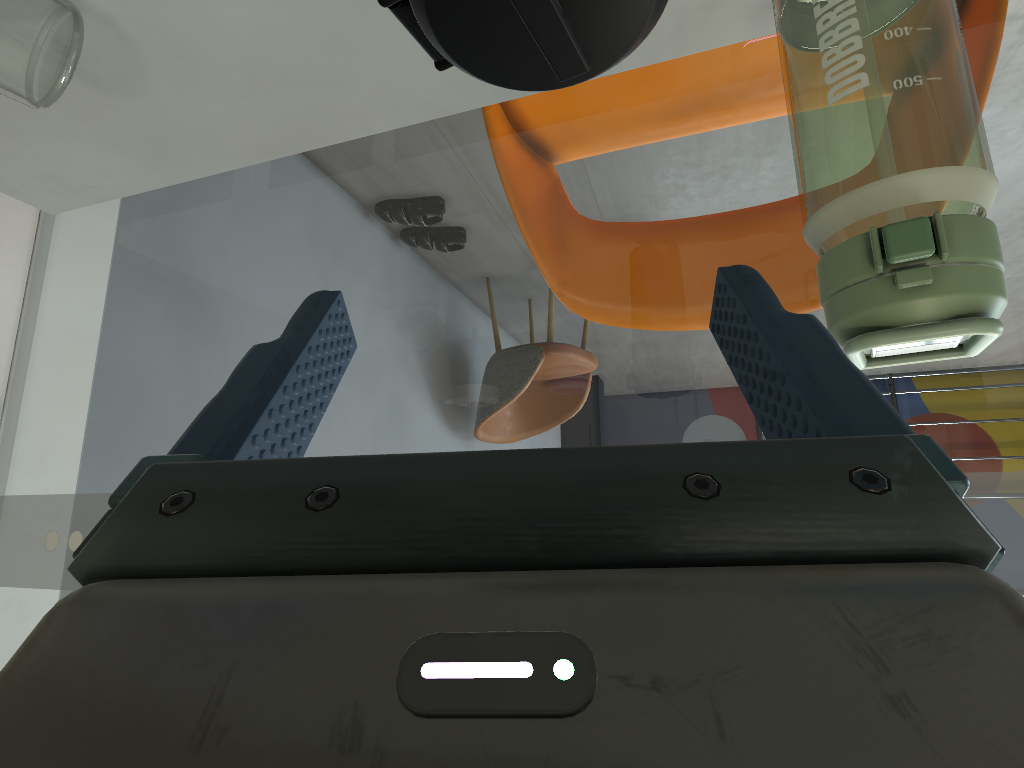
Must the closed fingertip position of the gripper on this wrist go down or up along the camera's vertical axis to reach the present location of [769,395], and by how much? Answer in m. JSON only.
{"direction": "down", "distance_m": 0.025}

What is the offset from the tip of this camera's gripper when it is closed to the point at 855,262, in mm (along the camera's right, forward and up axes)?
(146, 77, 31)

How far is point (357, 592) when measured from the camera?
0.061 meters

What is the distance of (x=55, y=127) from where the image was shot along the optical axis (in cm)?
44.6

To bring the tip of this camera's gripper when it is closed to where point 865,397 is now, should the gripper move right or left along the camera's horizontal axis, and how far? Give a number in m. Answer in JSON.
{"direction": "right", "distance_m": 0.061}

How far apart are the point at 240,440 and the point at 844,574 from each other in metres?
0.102

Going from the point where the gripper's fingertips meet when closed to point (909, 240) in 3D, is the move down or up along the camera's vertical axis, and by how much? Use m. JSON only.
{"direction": "up", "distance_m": 0.035}

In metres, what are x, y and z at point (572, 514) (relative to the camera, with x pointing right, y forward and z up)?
(0.008, 0.068, -0.016)

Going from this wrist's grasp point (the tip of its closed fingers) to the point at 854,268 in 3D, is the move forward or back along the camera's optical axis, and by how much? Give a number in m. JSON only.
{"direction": "forward", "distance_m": 0.077}

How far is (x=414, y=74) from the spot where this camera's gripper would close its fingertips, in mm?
318

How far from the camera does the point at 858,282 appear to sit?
239mm

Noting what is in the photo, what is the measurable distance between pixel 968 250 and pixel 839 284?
45 millimetres

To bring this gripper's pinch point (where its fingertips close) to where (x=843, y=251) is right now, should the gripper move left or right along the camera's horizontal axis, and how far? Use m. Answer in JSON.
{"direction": "right", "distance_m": 0.144}

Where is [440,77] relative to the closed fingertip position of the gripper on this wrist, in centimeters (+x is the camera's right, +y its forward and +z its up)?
(-5.7, 23.6, 20.1)

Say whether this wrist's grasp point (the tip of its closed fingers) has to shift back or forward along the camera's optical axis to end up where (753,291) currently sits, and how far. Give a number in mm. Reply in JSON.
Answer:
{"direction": "back", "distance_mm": 25}

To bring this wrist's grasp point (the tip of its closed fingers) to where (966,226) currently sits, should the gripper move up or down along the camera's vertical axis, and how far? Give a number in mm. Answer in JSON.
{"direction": "up", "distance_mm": 41}

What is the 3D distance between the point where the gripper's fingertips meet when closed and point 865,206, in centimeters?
17.6

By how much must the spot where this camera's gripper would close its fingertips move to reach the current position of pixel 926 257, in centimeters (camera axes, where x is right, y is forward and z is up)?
(16.3, 5.9, 2.9)

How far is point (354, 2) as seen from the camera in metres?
0.338
